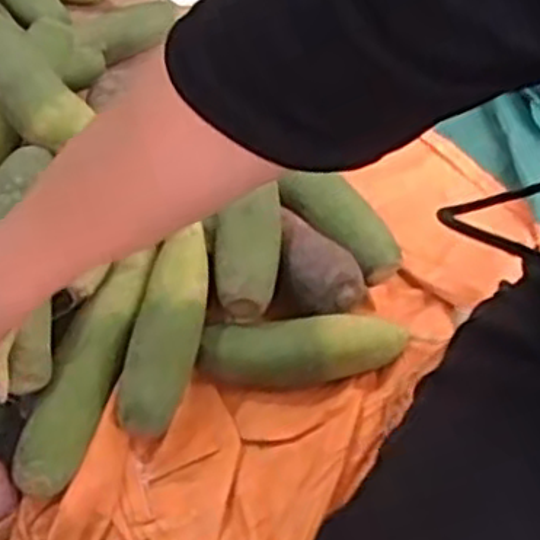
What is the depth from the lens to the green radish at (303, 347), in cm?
75.8
